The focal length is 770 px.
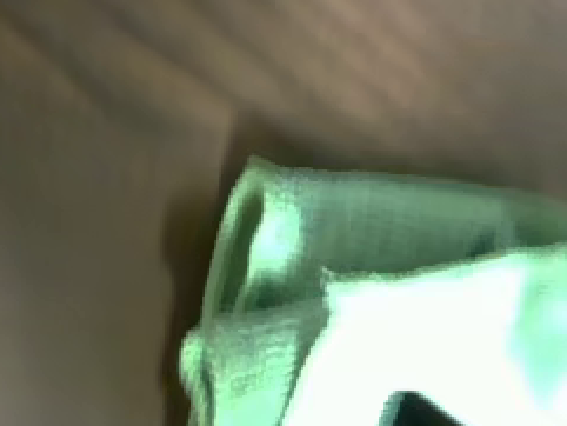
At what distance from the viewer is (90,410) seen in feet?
0.698

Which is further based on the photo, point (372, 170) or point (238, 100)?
point (372, 170)

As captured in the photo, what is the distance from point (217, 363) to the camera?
0.601 feet

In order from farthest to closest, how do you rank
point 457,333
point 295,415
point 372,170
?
point 372,170, point 457,333, point 295,415

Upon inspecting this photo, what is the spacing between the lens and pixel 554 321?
247 mm

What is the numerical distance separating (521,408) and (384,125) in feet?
0.311

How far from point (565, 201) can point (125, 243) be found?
0.193 metres

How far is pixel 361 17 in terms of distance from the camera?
0.793 ft

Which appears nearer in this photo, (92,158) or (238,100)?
(92,158)

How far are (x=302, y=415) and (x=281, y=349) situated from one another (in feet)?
0.061

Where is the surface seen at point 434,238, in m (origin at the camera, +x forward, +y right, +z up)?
(0.236, 0.042, -0.007)

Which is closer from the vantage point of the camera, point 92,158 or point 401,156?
point 92,158

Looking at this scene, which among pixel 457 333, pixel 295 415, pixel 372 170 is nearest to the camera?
pixel 295 415

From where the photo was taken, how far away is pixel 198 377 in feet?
0.614

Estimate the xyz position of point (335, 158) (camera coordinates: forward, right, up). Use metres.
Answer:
(0.248, 0.015, 0.017)

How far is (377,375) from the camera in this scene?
0.204m

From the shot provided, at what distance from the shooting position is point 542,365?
0.253 metres

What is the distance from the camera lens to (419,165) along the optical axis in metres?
0.272

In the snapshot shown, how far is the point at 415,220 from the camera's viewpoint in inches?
9.16

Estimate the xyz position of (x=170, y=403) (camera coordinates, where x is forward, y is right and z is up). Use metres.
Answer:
(0.230, -0.034, -0.057)

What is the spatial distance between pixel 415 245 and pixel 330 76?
5.6cm

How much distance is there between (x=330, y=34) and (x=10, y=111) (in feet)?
0.338

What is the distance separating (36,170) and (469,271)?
0.115 metres
